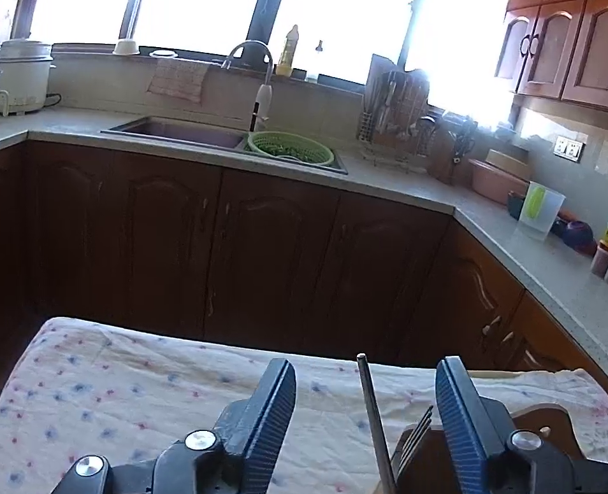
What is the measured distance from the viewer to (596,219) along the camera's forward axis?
1111 mm

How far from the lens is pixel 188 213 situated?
3.788ft

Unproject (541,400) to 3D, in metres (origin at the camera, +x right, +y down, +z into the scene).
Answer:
(0.307, 0.203, 0.419)

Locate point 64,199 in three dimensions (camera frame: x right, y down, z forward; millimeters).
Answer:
(-795, -162, 1116)

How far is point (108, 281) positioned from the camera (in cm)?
124.0

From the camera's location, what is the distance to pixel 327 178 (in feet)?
3.698

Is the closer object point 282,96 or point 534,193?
point 534,193

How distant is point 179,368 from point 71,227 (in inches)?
40.51

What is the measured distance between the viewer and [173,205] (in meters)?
1.142

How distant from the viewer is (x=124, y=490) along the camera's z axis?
0.065 meters

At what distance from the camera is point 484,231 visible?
38.35 inches

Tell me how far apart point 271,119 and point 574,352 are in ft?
4.428

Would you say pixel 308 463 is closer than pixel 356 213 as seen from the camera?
Yes

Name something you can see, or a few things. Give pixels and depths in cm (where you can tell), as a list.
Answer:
- cloth-covered table (139, 410): 32.5 cm
- sink counter (381, 174)

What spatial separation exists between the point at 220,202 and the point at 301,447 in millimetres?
910

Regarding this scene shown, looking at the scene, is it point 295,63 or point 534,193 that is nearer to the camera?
point 534,193

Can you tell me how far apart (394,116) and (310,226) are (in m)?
0.565

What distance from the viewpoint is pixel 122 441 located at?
0.287 metres
